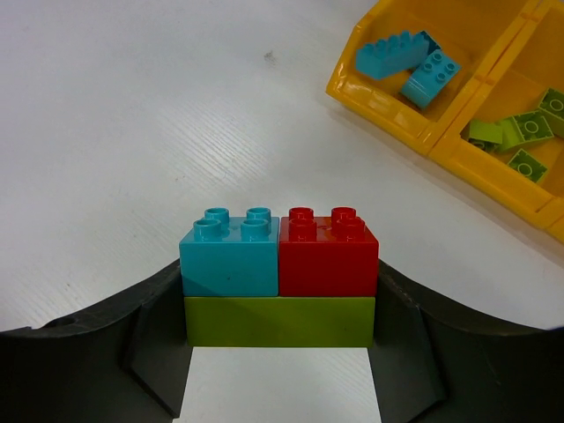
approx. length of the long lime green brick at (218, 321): 63 mm
